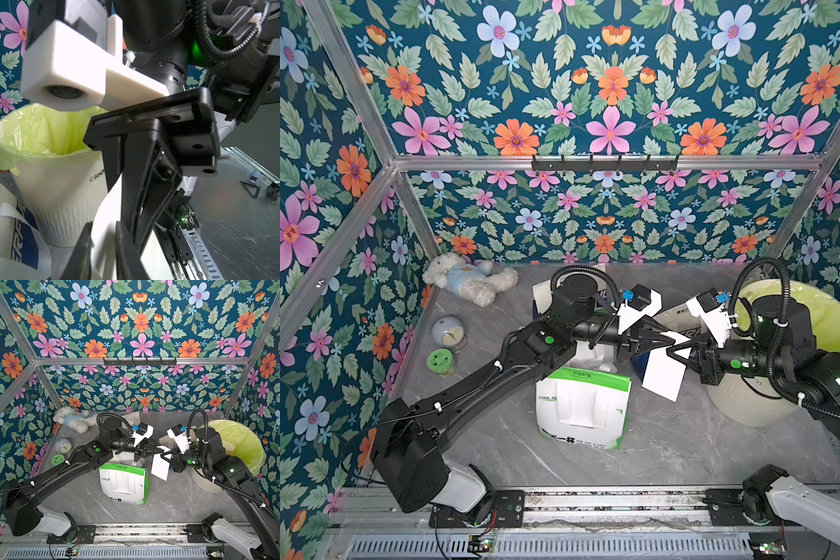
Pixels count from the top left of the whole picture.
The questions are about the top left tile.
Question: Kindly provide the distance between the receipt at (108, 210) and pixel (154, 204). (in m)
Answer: 0.046

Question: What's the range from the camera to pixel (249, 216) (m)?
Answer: 0.611

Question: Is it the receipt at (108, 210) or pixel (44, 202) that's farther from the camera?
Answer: pixel (44, 202)

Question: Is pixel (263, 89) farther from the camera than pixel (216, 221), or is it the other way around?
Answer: pixel (216, 221)

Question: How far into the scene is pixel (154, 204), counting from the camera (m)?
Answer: 0.126

